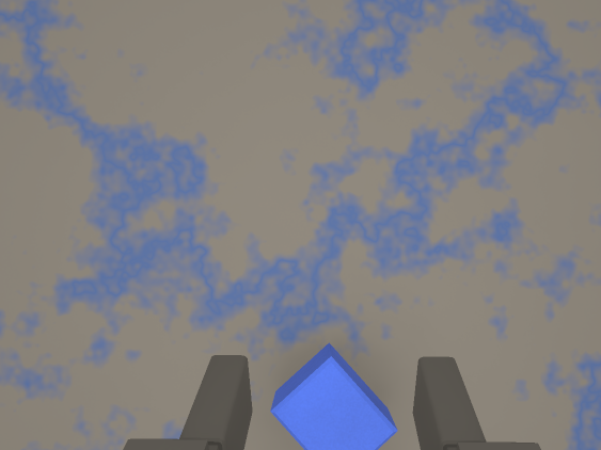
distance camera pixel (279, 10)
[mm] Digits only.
170

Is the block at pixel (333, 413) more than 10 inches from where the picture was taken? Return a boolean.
False

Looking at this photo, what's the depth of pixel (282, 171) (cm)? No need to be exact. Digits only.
17

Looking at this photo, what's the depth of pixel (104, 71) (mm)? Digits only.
171

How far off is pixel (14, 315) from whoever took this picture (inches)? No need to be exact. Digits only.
7

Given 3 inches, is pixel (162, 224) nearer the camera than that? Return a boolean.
False

